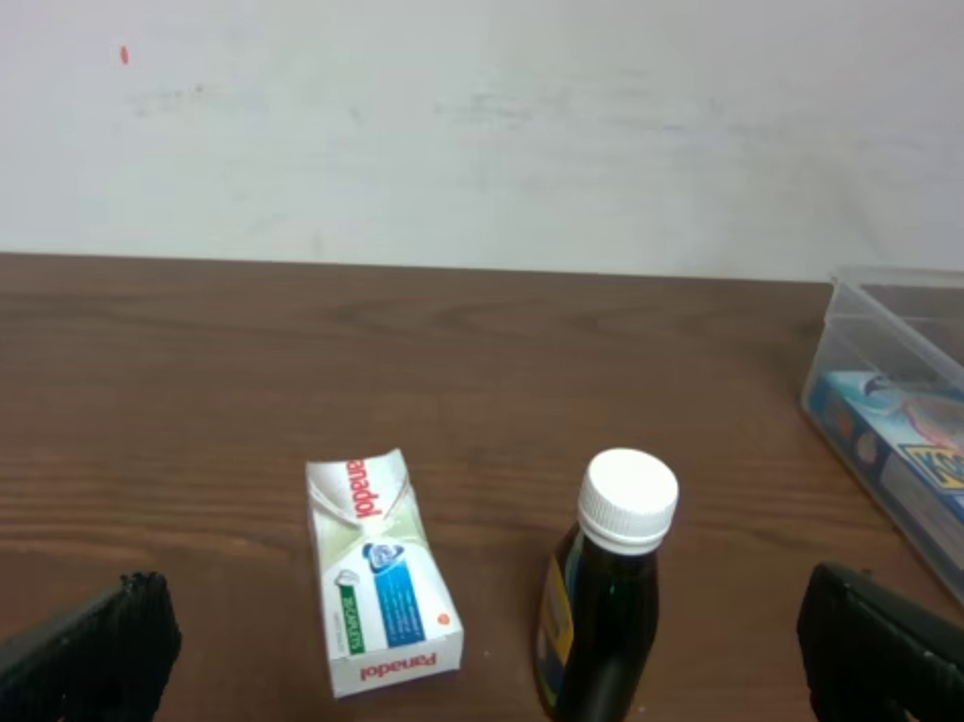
### how far is the hand from the white Panadol box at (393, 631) at the finger tips
My estimate: 0.168 metres.

### how far in front of the tool tip is the bottle, along the approach
Around 0.089 metres forward.

### Which way should the end effector shift to line up with the bottle, left or right?
right

